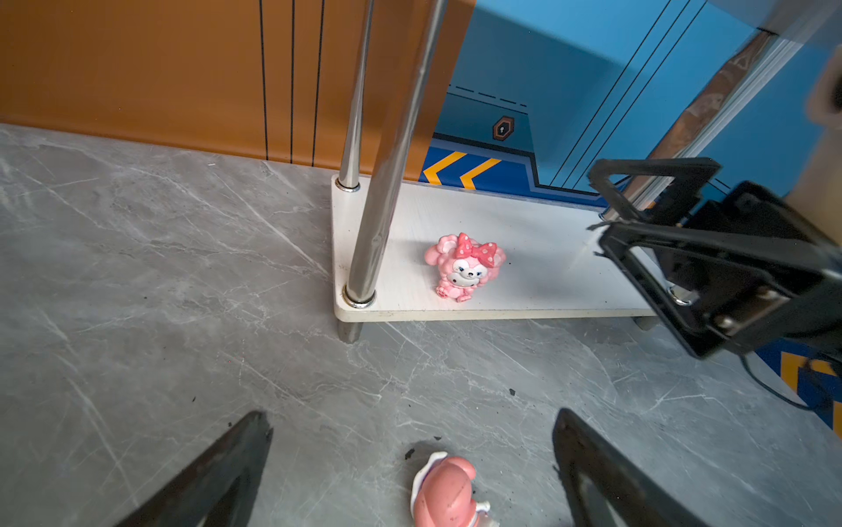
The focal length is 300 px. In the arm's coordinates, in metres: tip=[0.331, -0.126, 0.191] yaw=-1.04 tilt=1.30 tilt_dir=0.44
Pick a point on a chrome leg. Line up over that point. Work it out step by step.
Chrome leg: at (368, 255)
Where the gripper would land: (332, 523)
Error right in the image: about -0.013 m, after correcting for the viewing angle (in raw pixels, the point is right of the landing spot)
Error up in the image: about 0.133 m
Image right, in the arm's axes = (cos(yaw), sin(yaw)) = (cos(-1.04), sin(-1.04)) = (0.506, -0.862)
Image up, in the arm's axes = (-sin(yaw), cos(yaw)) = (0.862, 0.506)
Move = error right * image right + error up * image up = -0.013 * (0.506, -0.862) + 0.133 * (0.862, 0.506) = (0.108, 0.079) m
Goal = tip + move = (0.331, -0.126) + (0.108, 0.079) = (0.439, -0.047) m
Length of the move = sqrt(0.108^2 + 0.079^2) = 0.134 m
Lined up before moving (within 0.02 m)? 0.134 >= 0.02, so no
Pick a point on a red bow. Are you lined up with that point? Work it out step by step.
Red bow: at (485, 255)
Where the gripper would land: (332, 523)
Error right in the image: about 0.085 m
Error up in the image: about 0.152 m
Image right, in the arm's axes = (cos(yaw), sin(yaw)) = (cos(-1.04), sin(-1.04)) = (0.506, -0.862)
Image up, in the arm's axes = (-sin(yaw), cos(yaw)) = (0.862, 0.506)
Move = error right * image right + error up * image up = 0.085 * (0.506, -0.862) + 0.152 * (0.862, 0.506) = (0.174, 0.004) m
Goal = tip + move = (0.331, -0.126) + (0.174, 0.004) = (0.505, -0.122) m
Length of the move = sqrt(0.174^2 + 0.004^2) = 0.174 m
Lined up (within 0.02 m)? 0.174 >= 0.02, so no
